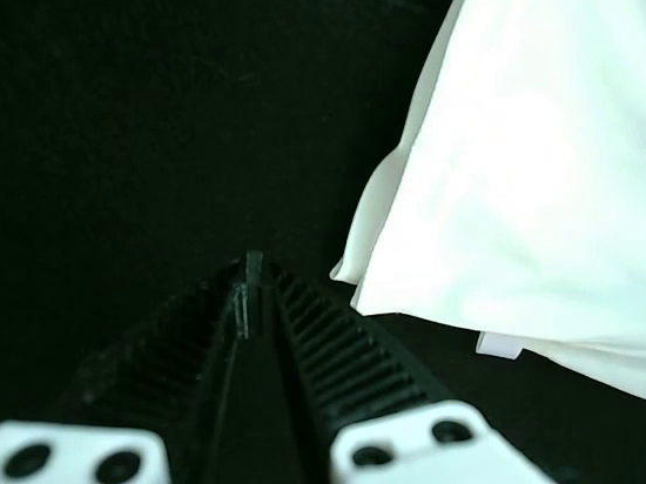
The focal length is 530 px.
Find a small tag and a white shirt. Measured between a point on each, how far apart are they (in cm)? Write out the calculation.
Small tag: pixel (500, 347), depth ≈ 18.5 cm
White shirt: pixel (530, 155), depth ≈ 16.8 cm
Offset in the image plane ≈ 6.5 cm
Depth offset = 18.5 − 16.8 = 1.7 cm
Straight-line distance = √(offset in the image plane² + depth offset²) = √(6.5² + 1.7²) = 6.7 cm
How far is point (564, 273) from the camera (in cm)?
17.6
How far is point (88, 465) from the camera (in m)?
0.07
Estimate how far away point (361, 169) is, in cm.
17.1
